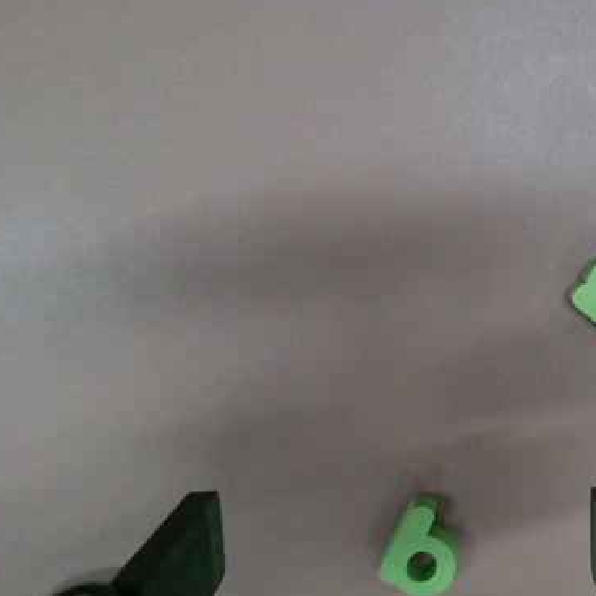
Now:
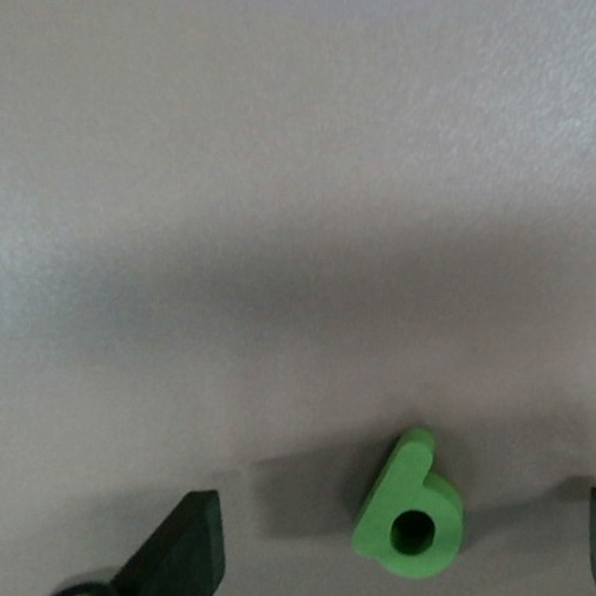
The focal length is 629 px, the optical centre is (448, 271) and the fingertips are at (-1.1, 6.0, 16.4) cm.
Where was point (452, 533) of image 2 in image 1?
[450, 566]
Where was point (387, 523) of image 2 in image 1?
[404, 560]
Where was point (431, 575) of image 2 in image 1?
[436, 595]
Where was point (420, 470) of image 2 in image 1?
[426, 524]
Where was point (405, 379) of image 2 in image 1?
[413, 460]
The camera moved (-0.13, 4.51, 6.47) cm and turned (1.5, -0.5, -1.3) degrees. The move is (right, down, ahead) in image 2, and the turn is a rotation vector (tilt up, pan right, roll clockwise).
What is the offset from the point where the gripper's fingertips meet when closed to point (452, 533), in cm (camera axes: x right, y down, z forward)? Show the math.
Match in image 1: (450, 566)
Lens distortion: small
With the camera's turn undone = (450, 566) rotated by (-1.5, 0.5, 1.3) degrees = (449, 586)
Parallax in y = 586 - 533 = 53 px
Pixels from centre = 586 - 271 = 315 px
Depth = (focal length * move down - pixels from centre * move ahead) / parallax = (629 * 4.51 - 315 * 6.47) / 53 = (2836.79 - 2038.05) / 53 = 798.74 / 53 = 15.1 cm
Right of the camera = (x - centre x) * depth / focal length = (452 - 448) * 15.1 / 629 = 0.1 cm
Down from the camera = (y - centre y) * depth / focal length = (533 - 271) * 15.1 / 629 = 6.3 cm
Offset = (right, down, depth) - fingertips = (0.1, 6.3, 15.1) - (-1.1, 6.0, 16.4) = (1.2, 0.3, -1.3) cm
Is that point where the fingertips would close? yes
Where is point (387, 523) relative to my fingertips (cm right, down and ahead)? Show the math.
Match in image 1: (404, 560)
Lens distortion: small
With the camera's turn undone = (404, 560) rotated by (-1.5, 0.5, 1.3) degrees = (402, 579)
Parallax in y = 579 - 523 = 56 px
Pixels from centre = 579 - 271 = 308 px
Depth = (focal length * move down - pixels from centre * move ahead) / parallax = (629 * 4.51 - 308 * 6.47) / 56 = (2836.79 - 1992.76) / 56 = 844.03 / 56 = 15.1 cm
Right of the camera = (x - centre x) * depth / focal length = (387 - 448) * 15.1 / 629 = -1.5 cm
Down from the camera = (y - centre y) * depth / focal length = (523 - 271) * 15.1 / 629 = 6.0 cm
Offset = (right, down, depth) - fingertips = (-1.5, 6.0, 15.1) - (-1.1, 6.0, 16.4) = (-0.4, 0.0, -1.3) cm
Is that point where the fingertips would close? yes
